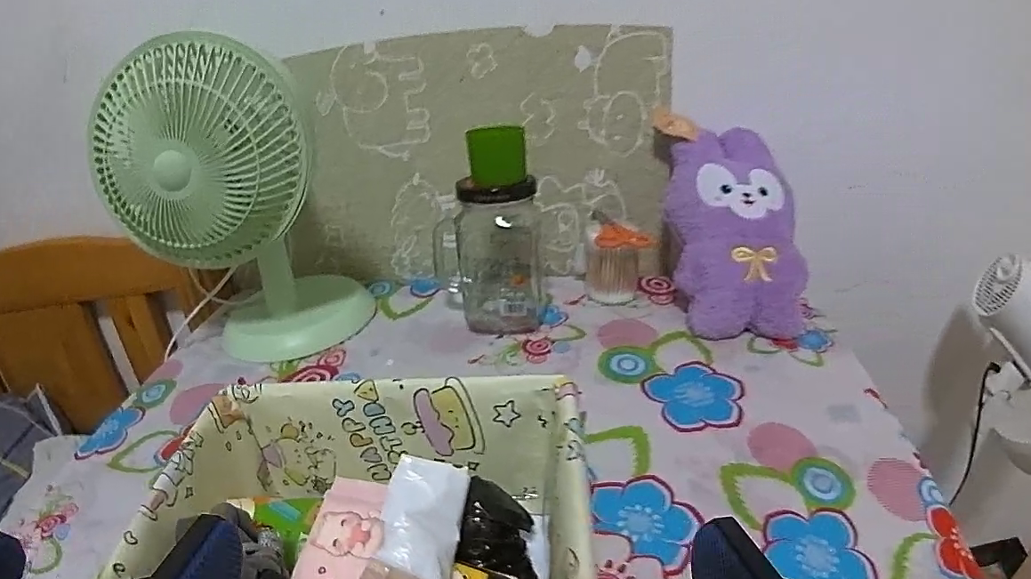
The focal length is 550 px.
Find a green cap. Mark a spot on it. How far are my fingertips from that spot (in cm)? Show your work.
Where the fingertips would meet: pixel (470, 516), depth ≈ 12.9 cm
Green cap: pixel (496, 148), depth ≈ 42.9 cm
Ahead = object depth − fingertip depth = 42.9 − 12.9 = 30.0 cm
Right of the fingertips ≈ 2.5 cm
Down from the fingertips ≈ -21.7 cm
Total distance = √(ahead² + right² + down²) = √(30.0² + 2.5² + (-21.7)²) = 37.1 cm
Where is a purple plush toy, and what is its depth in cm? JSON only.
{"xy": [728, 204], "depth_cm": 44.4}
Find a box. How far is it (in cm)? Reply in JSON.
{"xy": [279, 440], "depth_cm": 29.6}
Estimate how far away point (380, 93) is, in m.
0.535
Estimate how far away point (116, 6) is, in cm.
48.3
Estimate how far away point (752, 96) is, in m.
0.471
